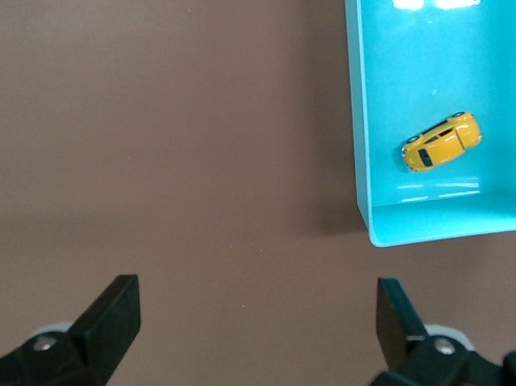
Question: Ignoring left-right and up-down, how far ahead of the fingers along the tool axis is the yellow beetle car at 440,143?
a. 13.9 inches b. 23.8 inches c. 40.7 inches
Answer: a.

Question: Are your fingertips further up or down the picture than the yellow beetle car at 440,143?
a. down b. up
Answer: a.

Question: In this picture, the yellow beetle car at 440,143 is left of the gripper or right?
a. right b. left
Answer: a.

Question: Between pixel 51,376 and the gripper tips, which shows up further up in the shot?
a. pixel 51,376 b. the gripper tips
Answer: b.

